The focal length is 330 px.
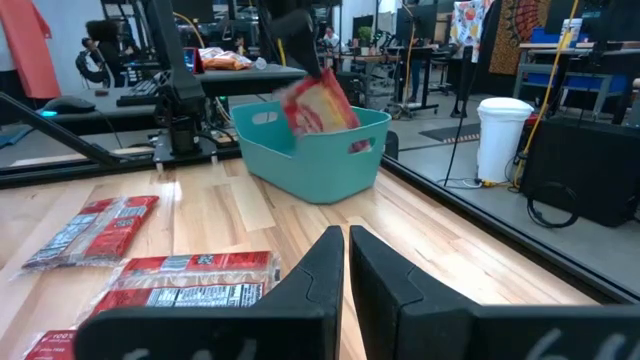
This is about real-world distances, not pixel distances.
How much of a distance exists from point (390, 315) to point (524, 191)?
2588 millimetres

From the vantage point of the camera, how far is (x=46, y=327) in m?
0.295

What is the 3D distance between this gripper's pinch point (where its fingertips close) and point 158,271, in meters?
0.312

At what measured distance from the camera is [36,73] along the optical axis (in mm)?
3628

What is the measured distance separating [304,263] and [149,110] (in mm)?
1005

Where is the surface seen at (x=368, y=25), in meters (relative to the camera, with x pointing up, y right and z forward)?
(2.028, 0.657, 4.241)

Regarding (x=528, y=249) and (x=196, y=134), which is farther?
(x=196, y=134)

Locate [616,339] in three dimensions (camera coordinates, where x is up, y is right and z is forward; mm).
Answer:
(-18, 33, 36)

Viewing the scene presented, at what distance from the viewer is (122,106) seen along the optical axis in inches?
36.98

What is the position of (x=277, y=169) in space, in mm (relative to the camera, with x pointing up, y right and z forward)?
(19, -67, 540)

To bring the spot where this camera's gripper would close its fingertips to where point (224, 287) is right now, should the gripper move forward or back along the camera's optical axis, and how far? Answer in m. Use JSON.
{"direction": "forward", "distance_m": 0.216}

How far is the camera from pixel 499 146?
2.410 m

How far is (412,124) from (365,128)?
389.8cm

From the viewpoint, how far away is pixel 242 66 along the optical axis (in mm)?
1067

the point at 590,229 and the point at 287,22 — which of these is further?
the point at 590,229

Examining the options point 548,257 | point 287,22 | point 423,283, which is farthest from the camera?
point 287,22

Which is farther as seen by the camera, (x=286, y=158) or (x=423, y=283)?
(x=286, y=158)

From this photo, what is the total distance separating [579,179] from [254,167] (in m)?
2.180

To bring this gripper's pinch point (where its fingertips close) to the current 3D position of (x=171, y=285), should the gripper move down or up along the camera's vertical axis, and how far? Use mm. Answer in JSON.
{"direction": "down", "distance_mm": 88}

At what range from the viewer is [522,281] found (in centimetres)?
34.9

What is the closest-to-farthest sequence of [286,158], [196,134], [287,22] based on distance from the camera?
[287,22]
[286,158]
[196,134]

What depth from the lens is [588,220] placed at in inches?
78.27

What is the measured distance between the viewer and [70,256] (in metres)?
0.376

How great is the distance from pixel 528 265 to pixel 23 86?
4863 mm

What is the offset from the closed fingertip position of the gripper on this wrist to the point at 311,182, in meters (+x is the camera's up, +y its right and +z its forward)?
(0.016, -0.021, 0.381)

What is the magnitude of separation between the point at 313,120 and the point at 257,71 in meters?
0.623

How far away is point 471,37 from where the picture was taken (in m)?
3.964
